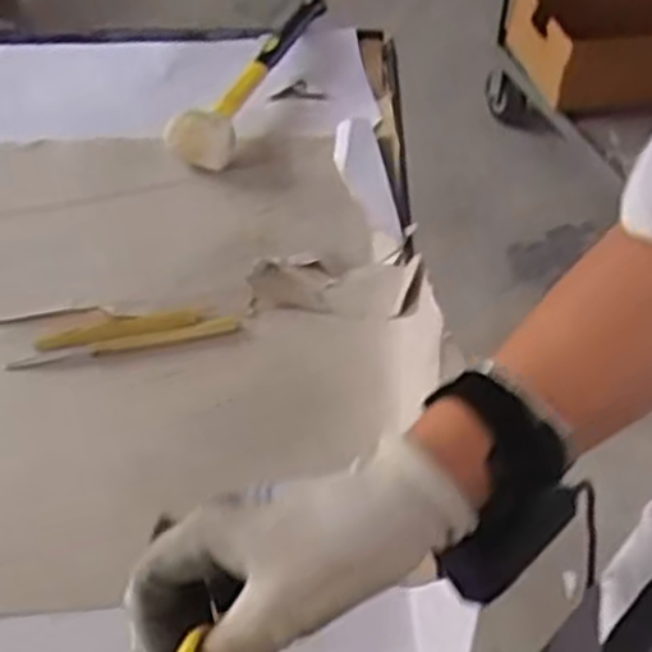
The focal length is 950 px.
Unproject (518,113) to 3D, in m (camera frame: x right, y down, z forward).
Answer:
(0.509, -0.566, 2.580)

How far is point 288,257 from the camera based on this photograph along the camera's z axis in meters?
0.823

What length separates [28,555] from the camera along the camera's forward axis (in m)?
0.619

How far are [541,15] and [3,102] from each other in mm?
1577

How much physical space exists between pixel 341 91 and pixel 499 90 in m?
1.652

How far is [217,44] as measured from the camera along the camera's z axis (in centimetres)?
107.6

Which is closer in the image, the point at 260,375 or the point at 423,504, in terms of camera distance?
the point at 423,504

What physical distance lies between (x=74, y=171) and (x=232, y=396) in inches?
13.22

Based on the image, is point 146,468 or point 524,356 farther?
point 146,468

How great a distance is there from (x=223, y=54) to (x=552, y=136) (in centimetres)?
163.4

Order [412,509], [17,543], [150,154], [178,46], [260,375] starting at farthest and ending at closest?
[178,46]
[150,154]
[260,375]
[17,543]
[412,509]

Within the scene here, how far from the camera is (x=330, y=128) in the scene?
0.988 m

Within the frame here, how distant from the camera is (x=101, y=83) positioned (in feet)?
3.444

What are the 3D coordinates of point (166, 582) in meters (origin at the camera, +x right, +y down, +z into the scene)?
(-0.067, 0.107, 0.394)

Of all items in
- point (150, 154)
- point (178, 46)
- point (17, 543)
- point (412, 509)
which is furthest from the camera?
point (178, 46)

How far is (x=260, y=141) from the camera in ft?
3.203

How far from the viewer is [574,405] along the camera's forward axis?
41.4cm

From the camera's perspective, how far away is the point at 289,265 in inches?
32.19

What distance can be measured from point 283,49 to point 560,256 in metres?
1.335

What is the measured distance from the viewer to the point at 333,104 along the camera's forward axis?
1.007 meters

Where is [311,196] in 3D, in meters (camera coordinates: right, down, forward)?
(-0.015, -0.121, 0.896)

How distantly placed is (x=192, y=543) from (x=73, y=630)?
0.780ft

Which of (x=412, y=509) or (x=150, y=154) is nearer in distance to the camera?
(x=412, y=509)
